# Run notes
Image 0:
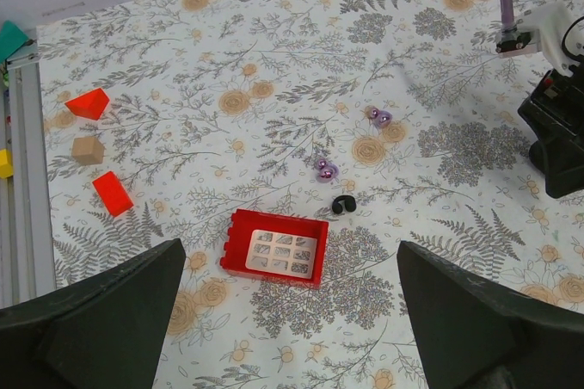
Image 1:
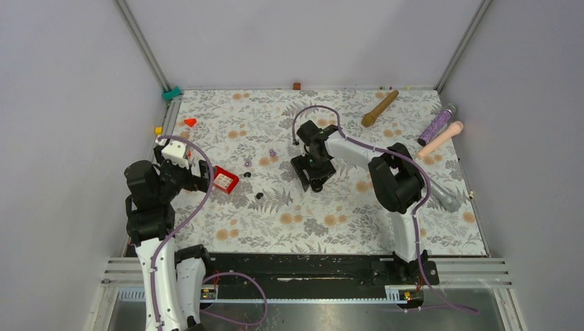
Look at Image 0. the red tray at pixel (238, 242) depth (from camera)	0.386 m
